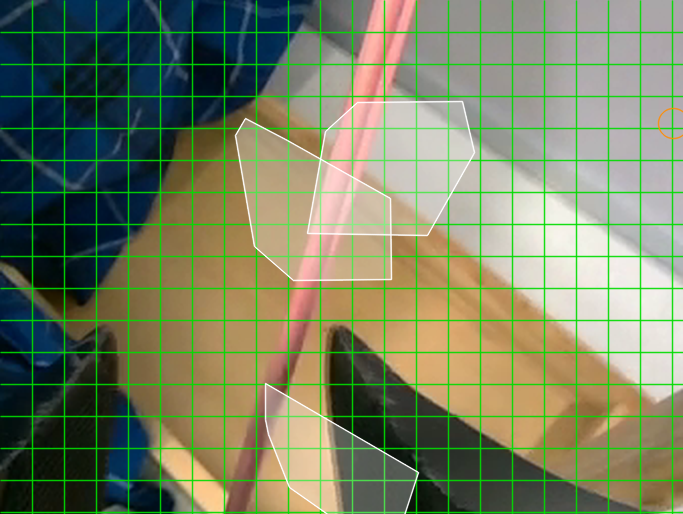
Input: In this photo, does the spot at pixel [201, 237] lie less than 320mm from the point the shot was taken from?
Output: no
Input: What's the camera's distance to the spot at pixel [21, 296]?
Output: 352mm
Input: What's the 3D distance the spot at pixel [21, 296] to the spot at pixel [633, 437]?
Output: 262mm
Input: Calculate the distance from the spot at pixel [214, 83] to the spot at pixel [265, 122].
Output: 48mm
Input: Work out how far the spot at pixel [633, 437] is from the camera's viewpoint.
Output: 306mm
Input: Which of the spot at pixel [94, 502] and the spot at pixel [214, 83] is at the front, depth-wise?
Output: the spot at pixel [94, 502]
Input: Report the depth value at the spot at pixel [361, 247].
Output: 584mm
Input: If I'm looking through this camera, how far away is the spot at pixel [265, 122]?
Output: 583mm
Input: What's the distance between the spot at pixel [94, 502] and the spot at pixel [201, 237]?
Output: 460mm
